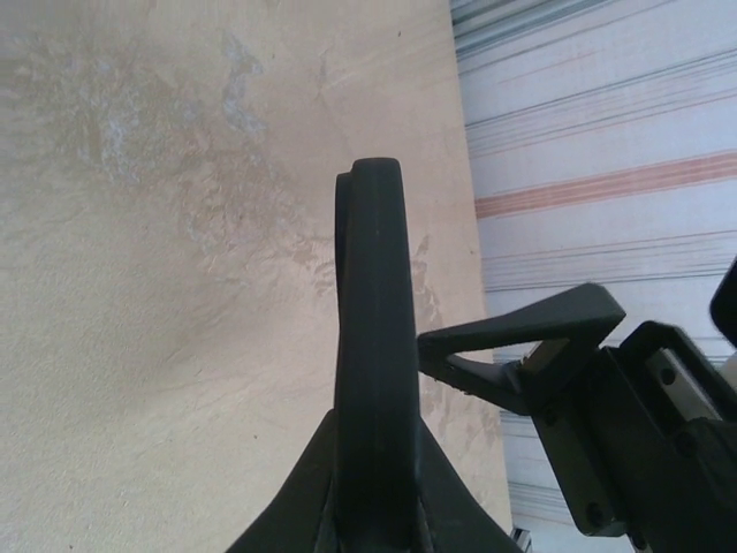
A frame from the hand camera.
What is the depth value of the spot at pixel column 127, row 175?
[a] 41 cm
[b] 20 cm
[b]
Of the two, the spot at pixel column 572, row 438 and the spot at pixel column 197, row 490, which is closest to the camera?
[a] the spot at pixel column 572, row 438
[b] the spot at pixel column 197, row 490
[a]
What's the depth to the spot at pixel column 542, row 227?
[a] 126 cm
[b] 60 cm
[b]
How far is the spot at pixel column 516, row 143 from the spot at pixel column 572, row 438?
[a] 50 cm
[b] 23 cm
[a]
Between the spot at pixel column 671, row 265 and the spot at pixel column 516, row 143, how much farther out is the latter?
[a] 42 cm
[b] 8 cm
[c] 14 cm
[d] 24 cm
[b]
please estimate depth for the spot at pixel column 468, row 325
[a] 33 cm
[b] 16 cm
[b]
